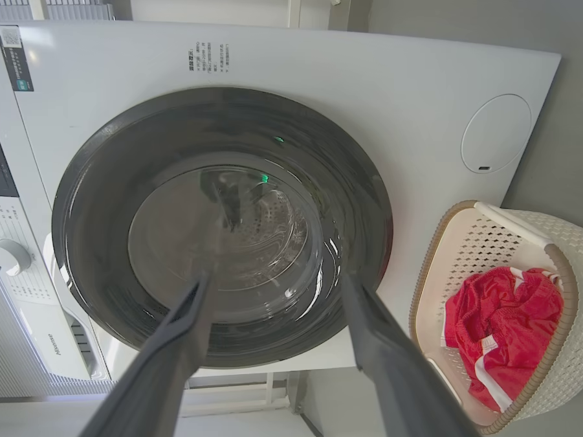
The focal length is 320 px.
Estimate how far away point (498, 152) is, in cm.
44.4
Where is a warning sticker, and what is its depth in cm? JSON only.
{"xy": [208, 53], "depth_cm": 35.6}
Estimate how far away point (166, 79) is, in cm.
36.5
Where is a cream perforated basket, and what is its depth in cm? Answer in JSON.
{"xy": [486, 237], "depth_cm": 47.3}
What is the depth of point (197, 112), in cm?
34.0
